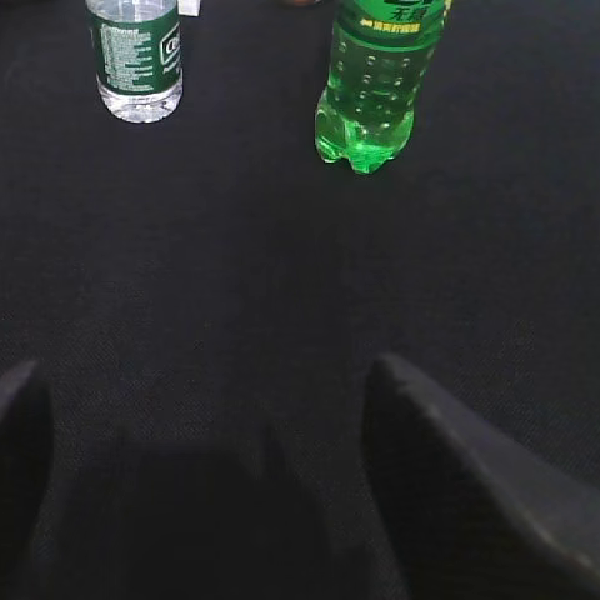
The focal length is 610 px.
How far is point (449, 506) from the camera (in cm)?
8.4
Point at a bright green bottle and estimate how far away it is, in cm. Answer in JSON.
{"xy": [379, 78], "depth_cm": 28.8}
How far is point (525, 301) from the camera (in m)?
0.288
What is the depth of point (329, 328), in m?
0.281
